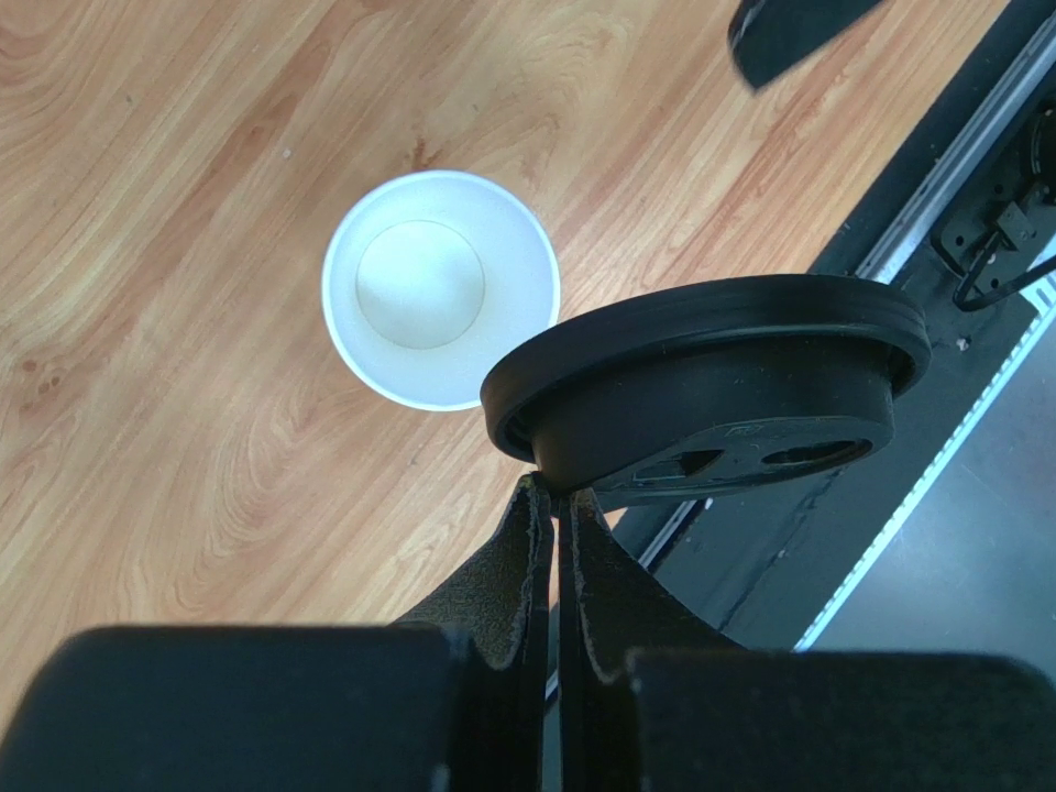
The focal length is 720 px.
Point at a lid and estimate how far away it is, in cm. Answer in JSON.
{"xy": [705, 388], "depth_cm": 11.5}
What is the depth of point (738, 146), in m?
0.386
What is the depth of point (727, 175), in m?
0.388
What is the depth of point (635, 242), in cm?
38.0
